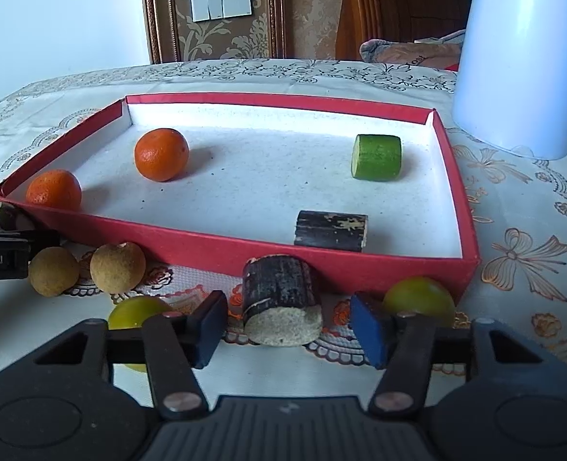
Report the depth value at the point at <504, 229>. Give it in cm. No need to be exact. approx. 21 centimeters
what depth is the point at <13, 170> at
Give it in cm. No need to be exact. approx. 31 centimeters
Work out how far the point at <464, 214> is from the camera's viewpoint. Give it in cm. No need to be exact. approx. 18 centimeters
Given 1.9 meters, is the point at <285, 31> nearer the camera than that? yes
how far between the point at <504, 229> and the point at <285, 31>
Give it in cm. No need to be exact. approx. 102 centimeters
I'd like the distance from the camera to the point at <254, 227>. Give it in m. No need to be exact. approx. 0.22 meters
